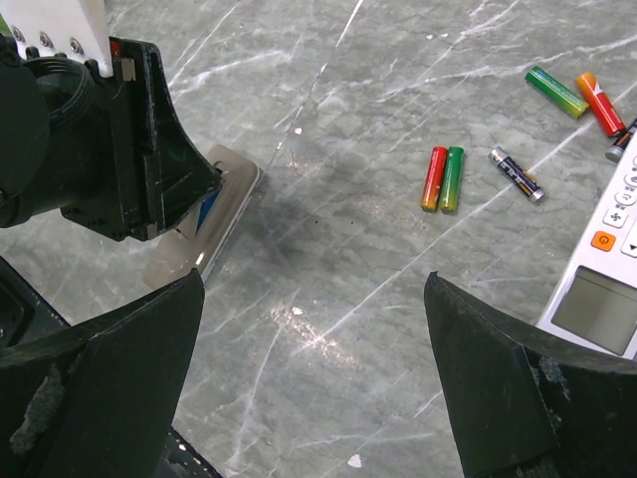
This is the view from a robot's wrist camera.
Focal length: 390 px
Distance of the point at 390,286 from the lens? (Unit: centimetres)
Depth: 26.9 centimetres.
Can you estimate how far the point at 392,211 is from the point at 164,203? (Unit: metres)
It's about 0.150 metres.
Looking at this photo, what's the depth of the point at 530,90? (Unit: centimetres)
Roughly 26.0 centimetres.
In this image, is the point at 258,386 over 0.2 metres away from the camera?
yep
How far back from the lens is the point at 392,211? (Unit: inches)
10.9 inches or so.
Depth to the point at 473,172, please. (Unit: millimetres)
263 millimetres or so.
